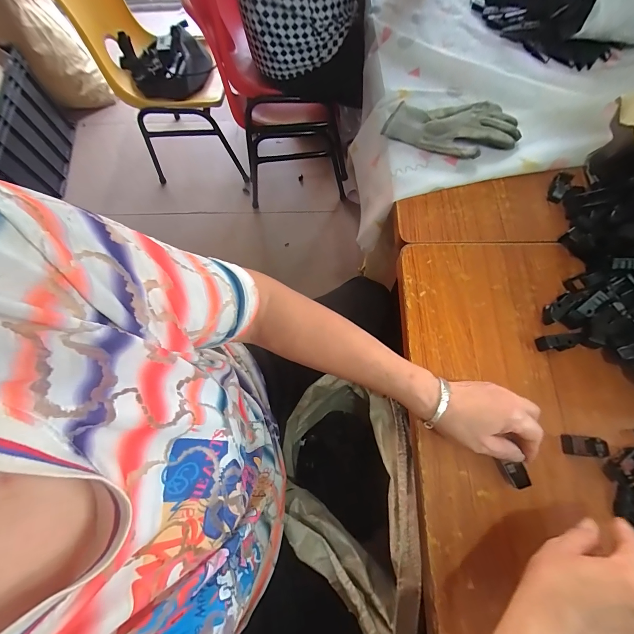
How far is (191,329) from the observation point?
258 millimetres

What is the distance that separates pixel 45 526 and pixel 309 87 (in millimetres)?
990

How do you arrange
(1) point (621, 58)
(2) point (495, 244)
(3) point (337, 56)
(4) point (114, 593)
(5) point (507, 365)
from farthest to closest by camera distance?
(3) point (337, 56) → (1) point (621, 58) → (2) point (495, 244) → (5) point (507, 365) → (4) point (114, 593)

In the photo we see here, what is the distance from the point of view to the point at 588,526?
0.309 m

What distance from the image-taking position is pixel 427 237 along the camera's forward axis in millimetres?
488

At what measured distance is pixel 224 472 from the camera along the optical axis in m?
0.274

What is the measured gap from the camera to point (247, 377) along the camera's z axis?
0.491m

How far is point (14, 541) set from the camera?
0.509 ft

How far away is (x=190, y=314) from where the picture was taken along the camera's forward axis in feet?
0.834

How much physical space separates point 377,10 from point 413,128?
38.4cm

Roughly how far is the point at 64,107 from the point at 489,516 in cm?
189.1

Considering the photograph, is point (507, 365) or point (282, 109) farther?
point (282, 109)

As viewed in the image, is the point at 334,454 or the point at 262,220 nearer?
the point at 334,454

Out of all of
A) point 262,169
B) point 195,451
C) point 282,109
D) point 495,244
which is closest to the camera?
point 195,451

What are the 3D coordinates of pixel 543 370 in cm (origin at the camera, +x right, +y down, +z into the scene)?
(29.6, 7.0, 41.2)

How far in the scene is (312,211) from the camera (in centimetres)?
121.8

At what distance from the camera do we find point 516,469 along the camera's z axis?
0.365 meters

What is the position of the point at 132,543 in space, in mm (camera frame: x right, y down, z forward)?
(-113, 139, 194)

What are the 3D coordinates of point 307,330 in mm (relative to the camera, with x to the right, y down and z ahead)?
(-10, 14, 341)

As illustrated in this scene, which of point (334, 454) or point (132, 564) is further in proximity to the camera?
point (334, 454)

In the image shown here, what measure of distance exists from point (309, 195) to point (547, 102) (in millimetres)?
814

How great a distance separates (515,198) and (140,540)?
615 millimetres

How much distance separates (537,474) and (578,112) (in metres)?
0.588
